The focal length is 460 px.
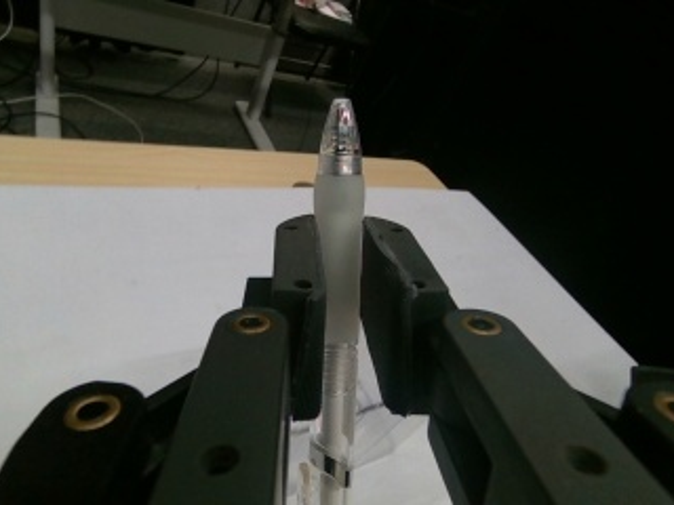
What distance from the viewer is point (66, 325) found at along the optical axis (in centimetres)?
27.5

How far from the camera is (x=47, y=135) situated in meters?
1.27

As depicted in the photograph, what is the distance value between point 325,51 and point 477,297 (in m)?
2.05

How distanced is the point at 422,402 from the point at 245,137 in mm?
1726

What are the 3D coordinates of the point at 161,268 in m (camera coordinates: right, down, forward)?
(-0.133, 0.012, 0.337)

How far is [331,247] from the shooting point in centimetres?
10.3

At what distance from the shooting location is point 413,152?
1.34 metres

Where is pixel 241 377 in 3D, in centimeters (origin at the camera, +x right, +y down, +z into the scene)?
(-1.3, 1.7, 6.1)

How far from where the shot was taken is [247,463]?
0.05 metres

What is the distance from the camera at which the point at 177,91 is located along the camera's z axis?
1767 mm

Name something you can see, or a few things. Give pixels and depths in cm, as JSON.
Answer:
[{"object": "upright pen", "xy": [340, 285], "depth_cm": 10.4}]

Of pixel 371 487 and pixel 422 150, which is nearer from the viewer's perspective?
pixel 371 487

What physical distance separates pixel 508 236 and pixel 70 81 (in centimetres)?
159.3

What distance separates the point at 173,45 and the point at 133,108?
0.26m

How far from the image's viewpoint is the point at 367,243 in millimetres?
102

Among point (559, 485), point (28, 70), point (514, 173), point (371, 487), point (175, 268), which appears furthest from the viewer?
point (28, 70)

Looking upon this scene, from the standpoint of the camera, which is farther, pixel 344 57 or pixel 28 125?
pixel 344 57

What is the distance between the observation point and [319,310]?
0.08m
